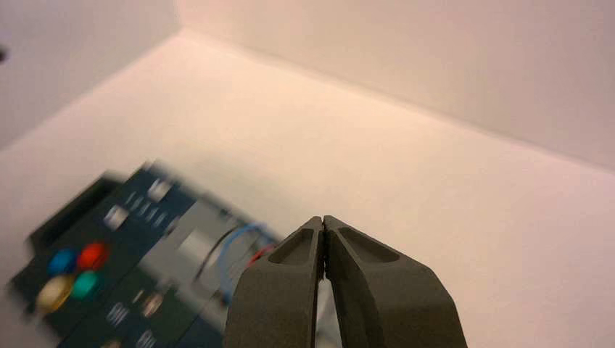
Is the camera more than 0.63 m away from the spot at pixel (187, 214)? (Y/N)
N
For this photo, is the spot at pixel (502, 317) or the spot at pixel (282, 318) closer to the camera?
the spot at pixel (282, 318)
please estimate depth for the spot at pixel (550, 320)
0.376 m
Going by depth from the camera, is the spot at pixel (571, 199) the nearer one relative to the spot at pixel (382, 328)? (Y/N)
N
